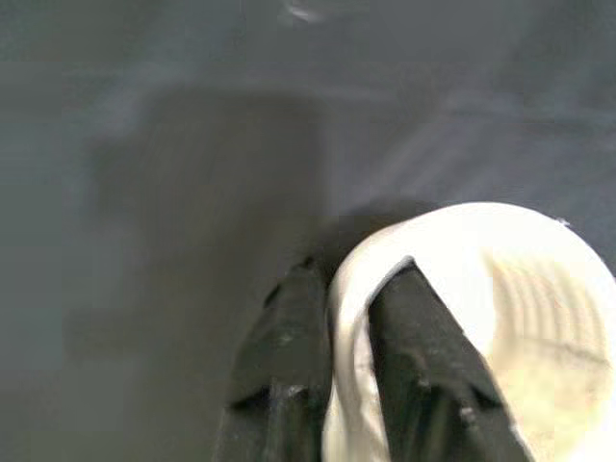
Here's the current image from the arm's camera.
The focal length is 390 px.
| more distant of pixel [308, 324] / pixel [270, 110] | pixel [270, 110] |
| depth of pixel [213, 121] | 10 cm |
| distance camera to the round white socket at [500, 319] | 12 cm |
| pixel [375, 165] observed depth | 10 cm |
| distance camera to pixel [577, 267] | 10 cm |
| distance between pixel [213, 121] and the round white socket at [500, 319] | 10 cm |
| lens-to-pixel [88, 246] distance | 10 cm |
